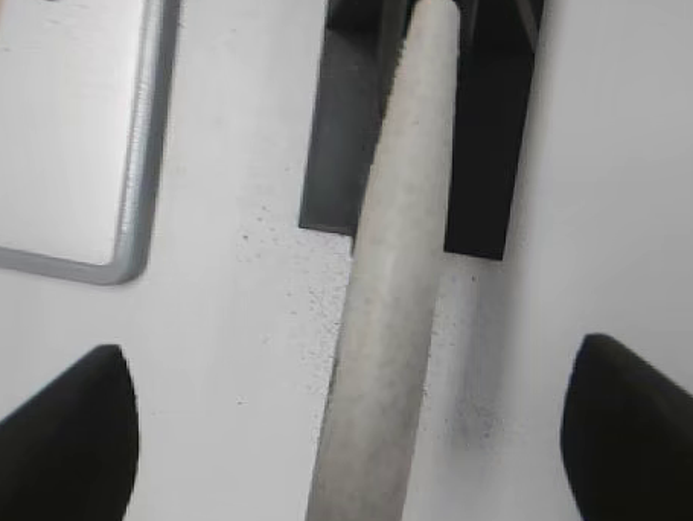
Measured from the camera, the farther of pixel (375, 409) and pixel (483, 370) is pixel (483, 370).
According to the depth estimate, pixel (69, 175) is 286 mm from the camera.
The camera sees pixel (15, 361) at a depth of 301 mm.
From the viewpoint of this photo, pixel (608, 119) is 272 mm away.
